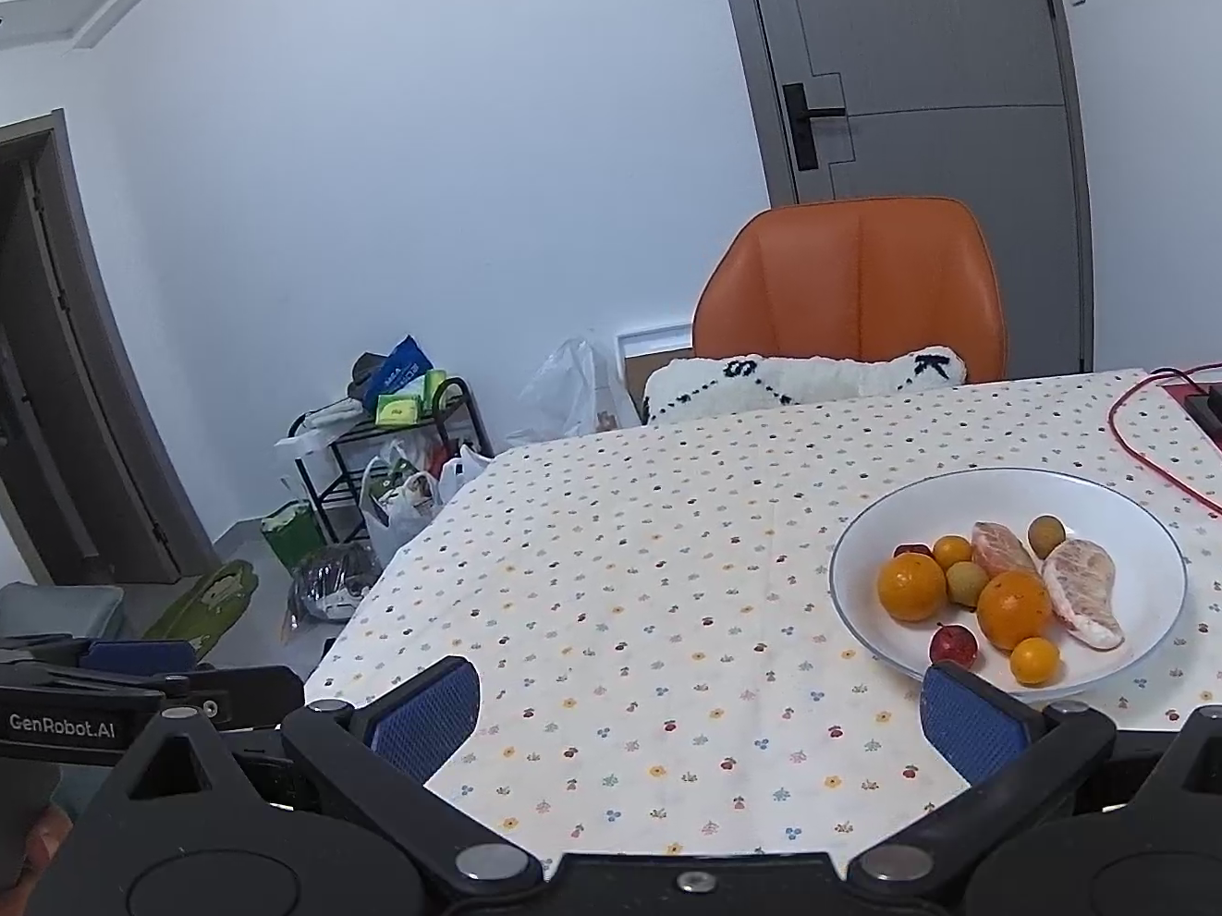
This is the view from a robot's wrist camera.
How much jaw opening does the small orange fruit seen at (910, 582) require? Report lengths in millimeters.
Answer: 39 mm
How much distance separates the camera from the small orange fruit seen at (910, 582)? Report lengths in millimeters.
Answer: 364 mm
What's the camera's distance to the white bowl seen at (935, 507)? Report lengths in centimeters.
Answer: 43.3 cm
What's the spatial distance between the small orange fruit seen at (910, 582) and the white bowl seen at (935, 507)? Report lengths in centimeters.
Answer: 9.0 cm
